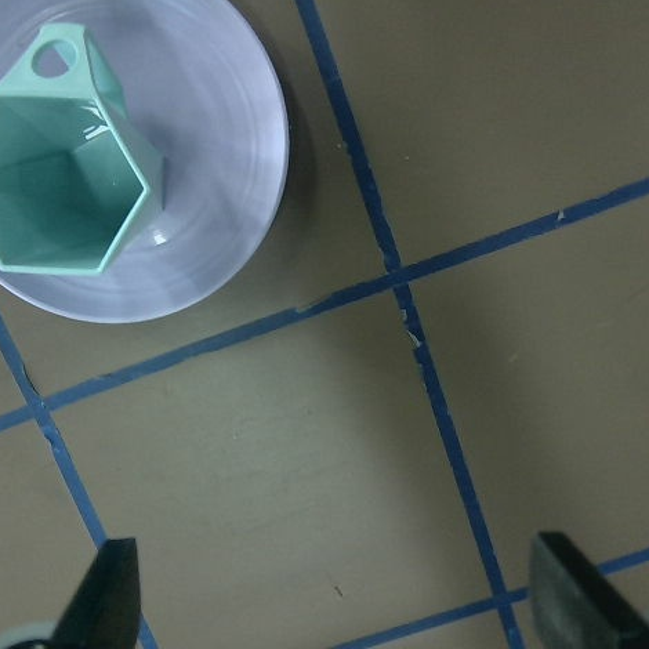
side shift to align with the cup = 13.9 centimetres to the left
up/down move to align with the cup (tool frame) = 10.4 centimetres up
